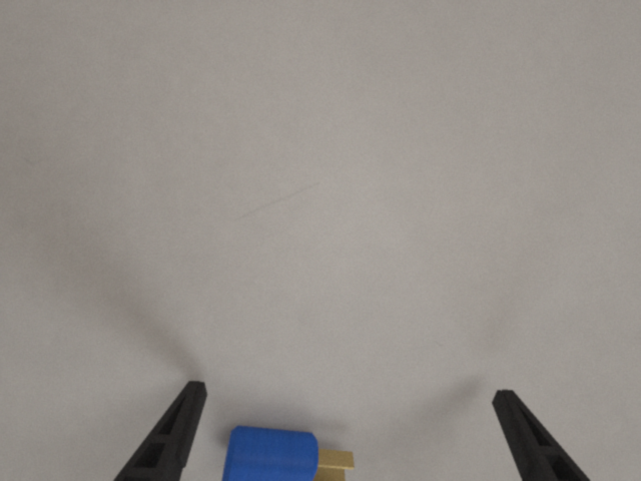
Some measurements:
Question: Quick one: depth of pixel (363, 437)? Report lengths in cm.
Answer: 15.9

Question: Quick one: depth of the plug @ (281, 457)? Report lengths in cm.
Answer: 14.0

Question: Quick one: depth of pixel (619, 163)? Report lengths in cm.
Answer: 9.6

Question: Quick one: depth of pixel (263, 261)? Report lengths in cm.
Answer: 10.7

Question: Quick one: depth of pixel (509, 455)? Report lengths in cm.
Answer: 17.3

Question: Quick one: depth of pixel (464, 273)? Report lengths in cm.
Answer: 11.3

